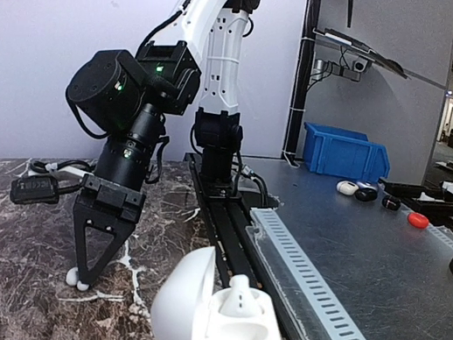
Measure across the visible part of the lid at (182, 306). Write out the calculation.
Real span: about 1.5 cm
Endpoints: (153, 302), (208, 310)
Span in the image = sqrt((208 - 153)^2 + (310 - 302)^2) = 56 px
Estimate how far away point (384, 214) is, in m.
0.583
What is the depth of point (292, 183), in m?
0.673
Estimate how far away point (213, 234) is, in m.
0.434
